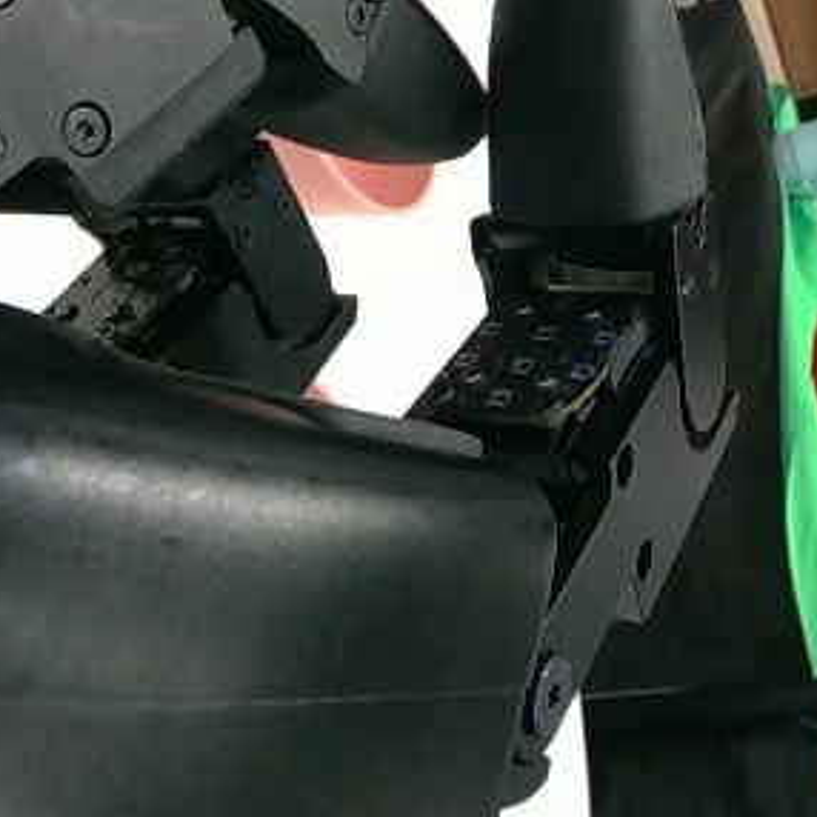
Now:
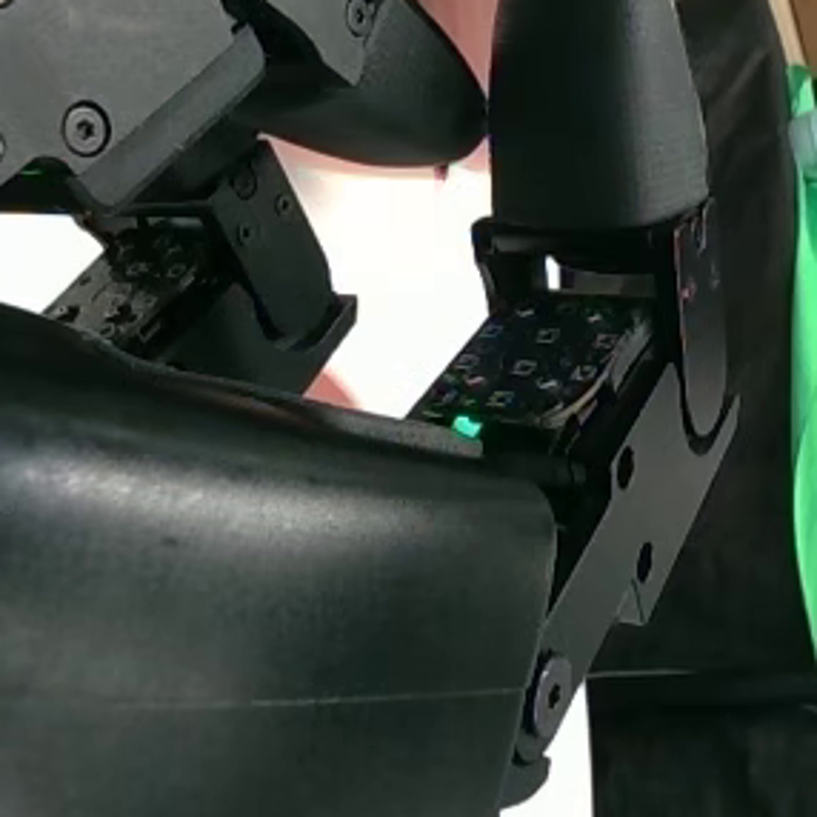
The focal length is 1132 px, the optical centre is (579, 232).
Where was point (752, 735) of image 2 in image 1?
[751, 751]
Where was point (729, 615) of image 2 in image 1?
[725, 631]
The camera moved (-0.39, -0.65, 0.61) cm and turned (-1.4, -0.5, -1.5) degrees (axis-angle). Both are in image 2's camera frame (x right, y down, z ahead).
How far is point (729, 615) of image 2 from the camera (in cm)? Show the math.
In image 1: (725, 631)
Lens distortion: small
With the camera's turn undone = (725, 631) rotated by (1.4, 0.5, 1.5) degrees = (724, 604)
Shift in y = 604 − 615 = -11 px
Pixels from centre = 604 − 232 = 372 px
Depth = (focal length × move down − pixels from centre × move ahead) ÷ shift = (1132 × (-0.65) − 372 × 0.61) ÷ (-11) = (-735.8 − 226.92) ÷ (-11) = -962.72 ÷ (-11) = 87.5 cm
